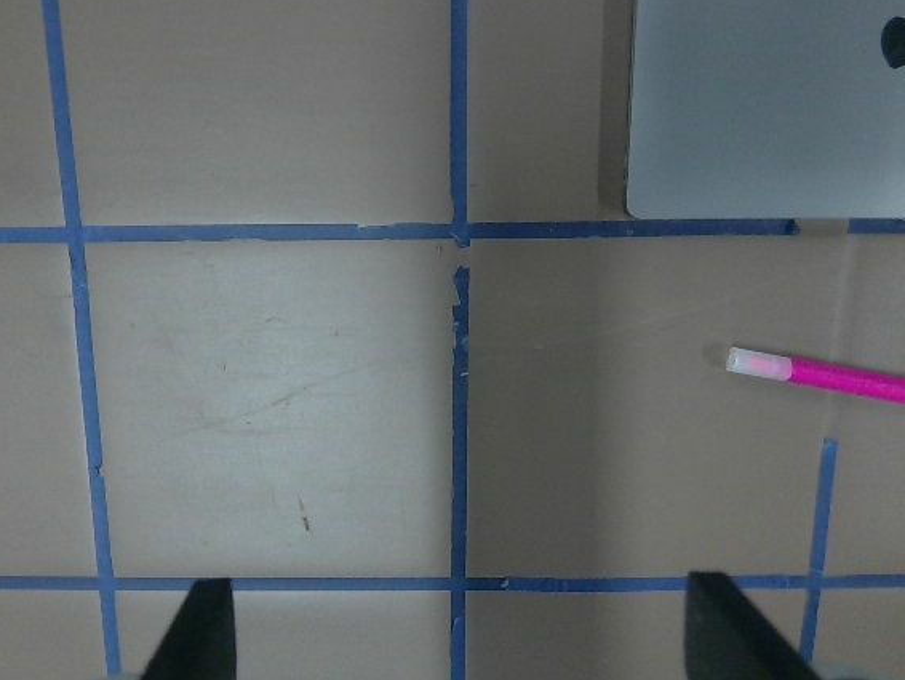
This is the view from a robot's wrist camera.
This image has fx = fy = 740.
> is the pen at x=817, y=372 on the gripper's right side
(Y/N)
Y.
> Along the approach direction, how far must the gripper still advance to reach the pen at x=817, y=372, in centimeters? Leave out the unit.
31.1
